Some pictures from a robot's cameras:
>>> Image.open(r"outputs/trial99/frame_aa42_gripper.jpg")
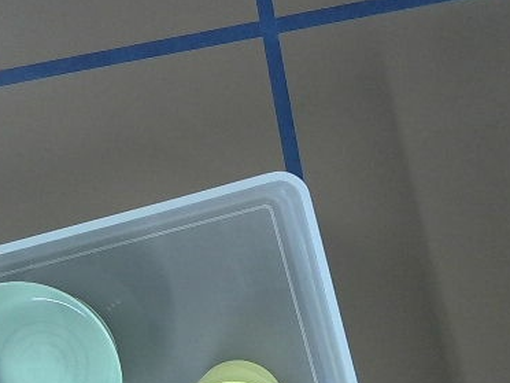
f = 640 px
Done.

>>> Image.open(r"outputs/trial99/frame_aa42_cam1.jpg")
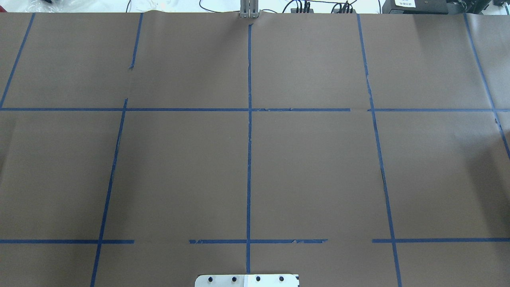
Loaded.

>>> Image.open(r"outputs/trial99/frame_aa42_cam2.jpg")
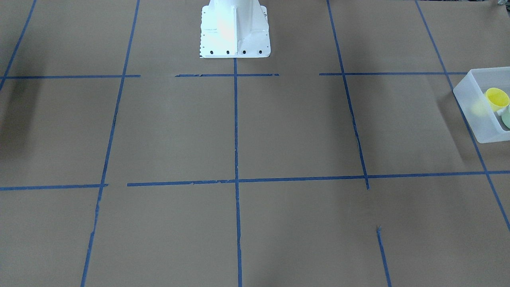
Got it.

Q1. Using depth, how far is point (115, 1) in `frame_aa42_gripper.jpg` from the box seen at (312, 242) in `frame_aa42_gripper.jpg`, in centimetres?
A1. 20.3 centimetres

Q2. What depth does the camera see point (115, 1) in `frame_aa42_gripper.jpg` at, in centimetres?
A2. 40.3 centimetres

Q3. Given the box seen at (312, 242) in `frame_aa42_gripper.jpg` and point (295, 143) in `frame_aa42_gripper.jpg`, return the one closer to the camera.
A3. the box seen at (312, 242) in `frame_aa42_gripper.jpg`

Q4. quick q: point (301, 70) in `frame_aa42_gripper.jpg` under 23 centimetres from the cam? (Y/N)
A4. N

